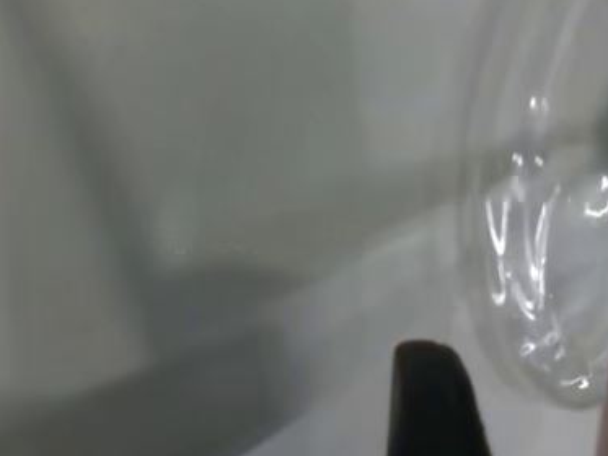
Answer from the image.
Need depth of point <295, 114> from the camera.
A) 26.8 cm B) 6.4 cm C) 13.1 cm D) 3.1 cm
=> C
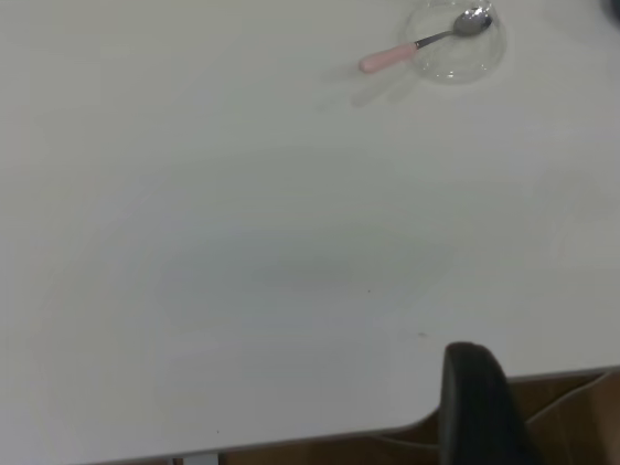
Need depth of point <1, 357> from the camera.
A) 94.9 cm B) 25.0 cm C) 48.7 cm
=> C
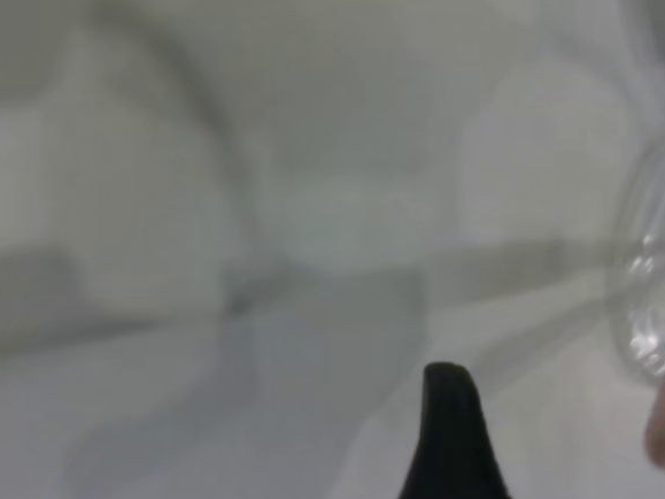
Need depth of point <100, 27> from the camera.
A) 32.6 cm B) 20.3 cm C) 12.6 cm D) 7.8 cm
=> C
